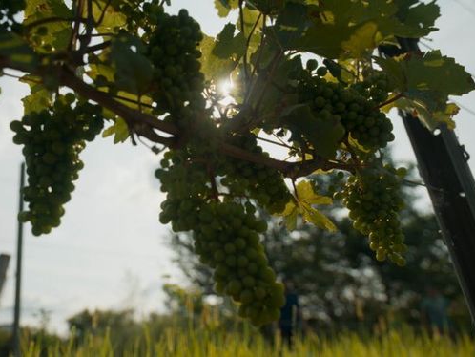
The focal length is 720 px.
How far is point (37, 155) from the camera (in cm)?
72.3
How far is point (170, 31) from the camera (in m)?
0.717
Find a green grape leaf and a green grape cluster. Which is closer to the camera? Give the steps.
Green grape leaf: pixel (428, 85), depth ≈ 89.3 cm
Green grape cluster: pixel (222, 237), depth ≈ 67.5 cm
Compare the depths: 67.5 < 89.3
Closer: green grape cluster
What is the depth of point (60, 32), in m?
0.828
